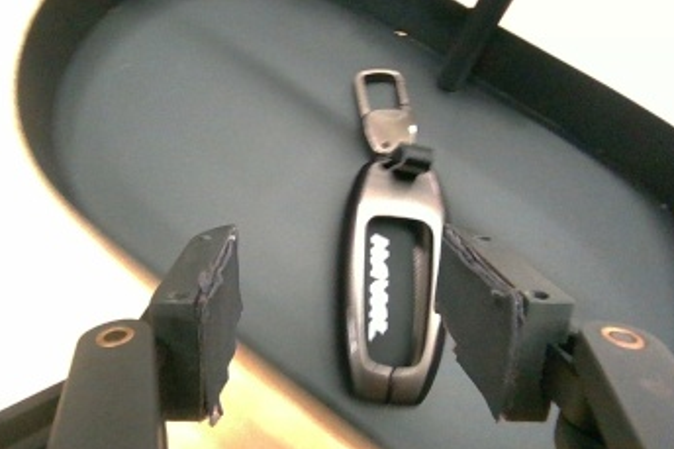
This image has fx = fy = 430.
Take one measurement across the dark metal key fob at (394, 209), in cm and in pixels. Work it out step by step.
True size ≈ 13.6 cm
Endpoints: (394, 73), (394, 402)
Apparent size = 402 − 73 = 329 px
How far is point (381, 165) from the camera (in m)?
0.164
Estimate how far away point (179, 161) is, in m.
0.180
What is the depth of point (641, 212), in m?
0.175
